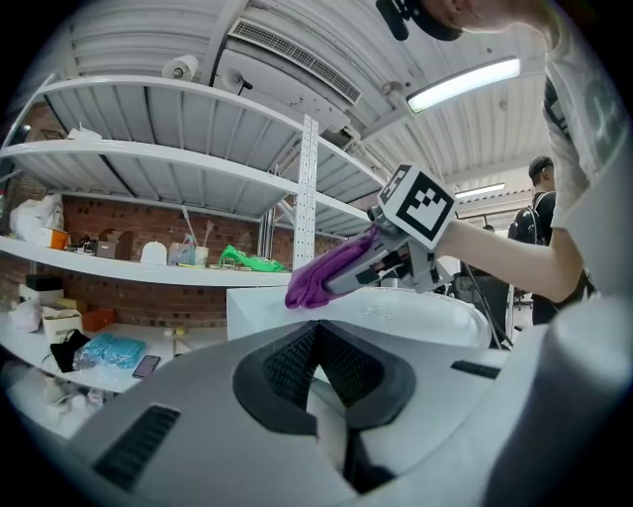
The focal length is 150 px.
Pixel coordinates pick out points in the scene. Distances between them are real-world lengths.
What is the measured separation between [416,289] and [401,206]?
12.8 cm

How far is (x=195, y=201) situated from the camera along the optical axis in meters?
0.810

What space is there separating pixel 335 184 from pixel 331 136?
33.45 inches

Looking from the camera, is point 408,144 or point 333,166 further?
point 408,144

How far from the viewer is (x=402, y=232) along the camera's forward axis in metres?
0.147

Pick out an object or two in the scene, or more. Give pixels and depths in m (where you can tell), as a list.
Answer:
- plate [425,316]
- cloth [321,280]: 0.202 m

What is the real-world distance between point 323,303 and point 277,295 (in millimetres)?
144

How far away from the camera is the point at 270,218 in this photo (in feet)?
3.909

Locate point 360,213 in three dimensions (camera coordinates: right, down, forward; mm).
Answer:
(301, -252, 993)

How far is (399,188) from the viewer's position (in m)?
0.131

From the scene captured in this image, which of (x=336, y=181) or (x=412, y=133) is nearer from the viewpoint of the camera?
(x=336, y=181)

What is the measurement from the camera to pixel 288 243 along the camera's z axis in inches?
54.20

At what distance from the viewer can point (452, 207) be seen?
118 mm

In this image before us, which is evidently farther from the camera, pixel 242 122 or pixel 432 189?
pixel 242 122

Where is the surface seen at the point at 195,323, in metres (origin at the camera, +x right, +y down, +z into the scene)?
(-0.884, 0.535, 0.845)

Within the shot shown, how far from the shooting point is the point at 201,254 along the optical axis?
647 mm

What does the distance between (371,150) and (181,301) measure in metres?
2.966

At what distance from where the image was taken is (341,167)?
112.0 centimetres
